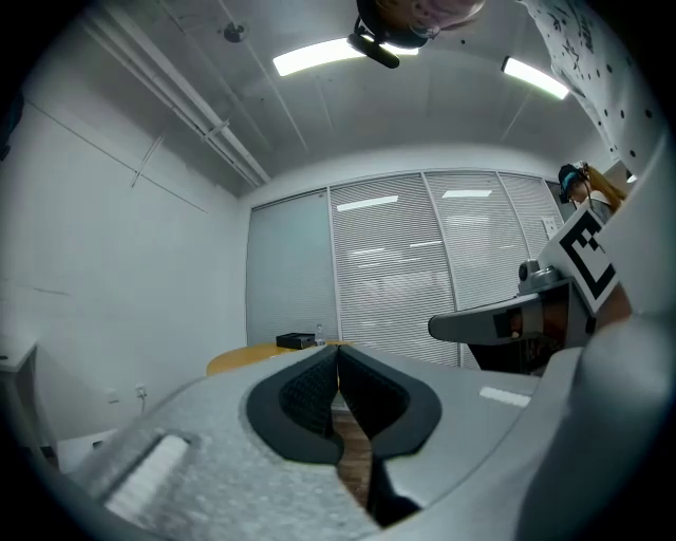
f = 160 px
**How much distance separates the camera from pixel 343,187?
(a) 1.8m
(b) 1.2m**
a

**Need to know if pixel 255,179 is further from the camera than pixel 389,210.
(a) No
(b) Yes**
b

**i need the depth for pixel 299,179
(a) 2.9m
(b) 4.4m
(c) 1.9m**
c

**How far is it from pixel 323,184 over to pixel 299,179?
(a) 0.1m
(b) 0.8m
(c) 0.4m
(d) 0.2m**
c

**Guess how far pixel 376,181 is from the lens.
(a) 1.7m
(b) 2.9m**
a

**camera to pixel 323,184 distance pls
(a) 1.8m
(b) 0.5m
(c) 1.0m**
a

**how far is it pixel 376,181 to pixel 282,242
(a) 0.7m
(b) 1.3m**
b

**If I'm looking through this camera, how far away is pixel 282,242?
(a) 3.0m
(b) 1.0m
(c) 1.8m
(d) 5.2m**
c

